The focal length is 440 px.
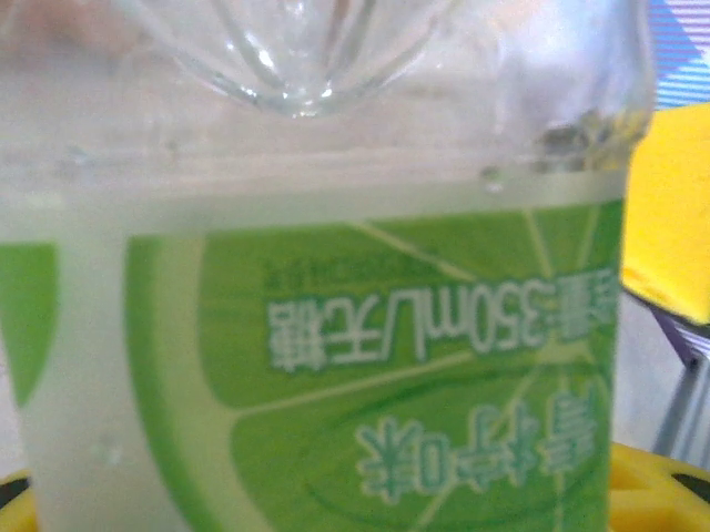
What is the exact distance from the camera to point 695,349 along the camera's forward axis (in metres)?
0.585

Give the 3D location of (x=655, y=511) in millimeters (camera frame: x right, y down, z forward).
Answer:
(39, 31, 55)

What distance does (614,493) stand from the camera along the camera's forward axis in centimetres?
5.9

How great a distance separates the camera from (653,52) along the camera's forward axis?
514 mm

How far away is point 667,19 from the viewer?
0.498m

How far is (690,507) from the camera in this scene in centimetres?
5.5

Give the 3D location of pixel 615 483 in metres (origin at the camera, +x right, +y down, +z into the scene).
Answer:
(0.038, 0.031, 0.061)

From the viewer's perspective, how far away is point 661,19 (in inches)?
19.71

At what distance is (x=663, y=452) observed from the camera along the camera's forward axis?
449 millimetres

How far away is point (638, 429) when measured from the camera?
43.8 centimetres

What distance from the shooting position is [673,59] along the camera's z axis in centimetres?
50.5

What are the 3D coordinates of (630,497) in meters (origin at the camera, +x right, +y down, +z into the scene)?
(0.038, 0.031, 0.058)
